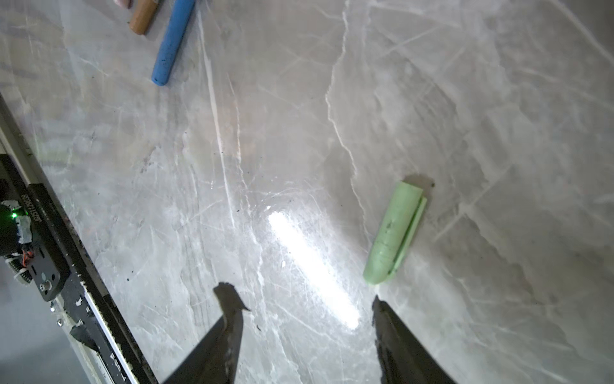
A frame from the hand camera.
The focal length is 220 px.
<question>What distance is the spot at pixel (385, 284) from the camera at?
A. 45 millimeters
B. 228 millimeters
C. 77 millimeters
D. 133 millimeters</question>
<answer>D</answer>
<question>how far away is the spot at pixel (265, 188) from the camera in this shot
A. 156 millimeters
B. 73 millimeters</question>
<answer>A</answer>
<question>Please compare the spot at pixel (462, 166) and the spot at pixel (363, 267) and say which is nearer to the camera.
A. the spot at pixel (363, 267)
B. the spot at pixel (462, 166)</question>
<answer>B</answer>
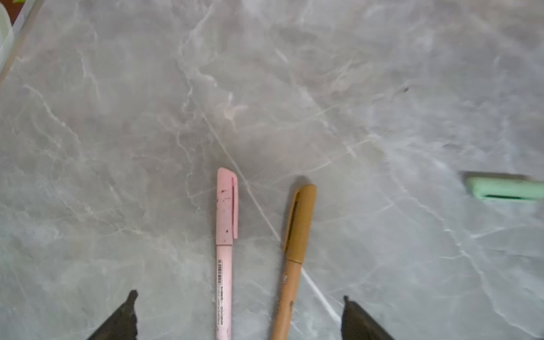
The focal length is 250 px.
<question>What distance is the spot at pixel (252, 295) from the camera at?
A. 74 millimeters
B. 46 millimeters
C. 191 millimeters
D. 119 millimeters</question>
<answer>C</answer>
<question>how far away is the spot at pixel (12, 283) from the camera in this shot
A. 45 millimeters
B. 170 millimeters
C. 87 millimeters</question>
<answer>B</answer>
<question>Please compare the spot at pixel (245, 290) and the spot at pixel (155, 40) and say which is nearer to the camera.
A. the spot at pixel (155, 40)
B. the spot at pixel (245, 290)</question>
<answer>B</answer>
